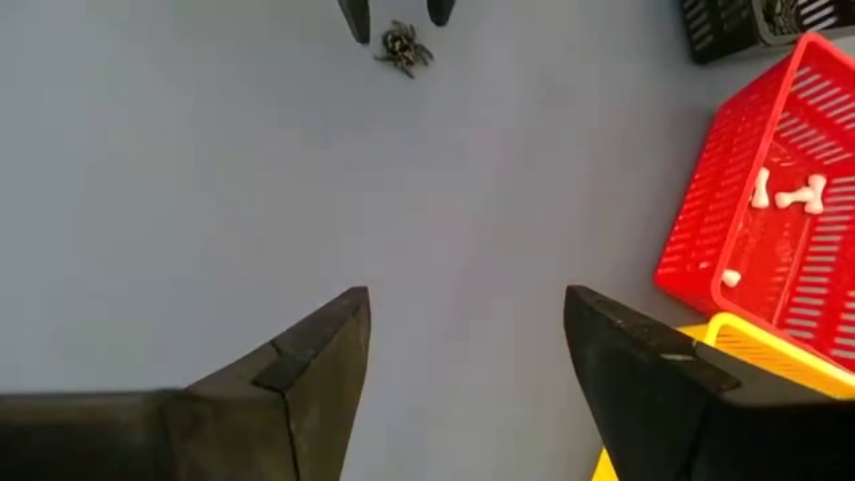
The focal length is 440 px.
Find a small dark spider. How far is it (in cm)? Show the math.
Position in the image: (405, 51)
Opposite edges: (382, 36), (430, 61)
Size in pixels = √((430 - 382)² + (61 - 36)²) = 54 px
Real size ≈ 2.8 cm
Distance = focal length × real size / size in pixels = 440 × 2.8 / 54 = 22.8 cm
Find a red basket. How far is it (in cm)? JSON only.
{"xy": [758, 135], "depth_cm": 21.3}
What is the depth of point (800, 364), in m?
0.198
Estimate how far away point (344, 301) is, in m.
0.095
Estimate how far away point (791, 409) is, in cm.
4.9
